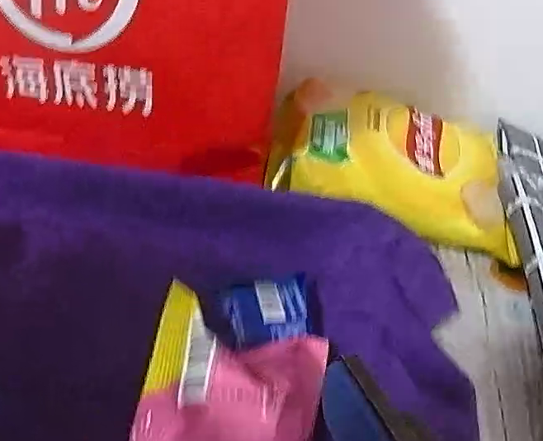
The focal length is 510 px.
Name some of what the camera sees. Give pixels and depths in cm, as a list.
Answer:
- yellow packet (177, 330): 19.2 cm
- purple cloth (73, 307): 26.0 cm
- yellow chip bag (396, 166): 32.6 cm
- small blue packet (264, 307): 26.3 cm

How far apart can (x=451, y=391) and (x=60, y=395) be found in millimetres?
189

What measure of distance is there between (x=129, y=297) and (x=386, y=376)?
14.3 cm

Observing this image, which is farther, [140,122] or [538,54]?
[538,54]

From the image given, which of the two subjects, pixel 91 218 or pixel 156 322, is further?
pixel 91 218

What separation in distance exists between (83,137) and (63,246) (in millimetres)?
67

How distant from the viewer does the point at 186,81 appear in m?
0.253

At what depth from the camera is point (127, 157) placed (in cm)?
29.1

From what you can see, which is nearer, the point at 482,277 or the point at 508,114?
the point at 482,277

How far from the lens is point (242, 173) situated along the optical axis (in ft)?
0.979

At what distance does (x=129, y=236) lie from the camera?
297mm

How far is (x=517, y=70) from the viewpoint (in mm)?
383

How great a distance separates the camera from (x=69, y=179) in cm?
29.1

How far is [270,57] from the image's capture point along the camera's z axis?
24.2 centimetres

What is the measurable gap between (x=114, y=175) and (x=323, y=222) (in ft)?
0.415

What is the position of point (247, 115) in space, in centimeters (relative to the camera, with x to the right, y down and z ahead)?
(-1.2, -5.6, 26.7)

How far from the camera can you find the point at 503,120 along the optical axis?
415 millimetres

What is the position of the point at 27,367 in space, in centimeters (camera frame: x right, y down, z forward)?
(-12.1, 7.6, 22.9)
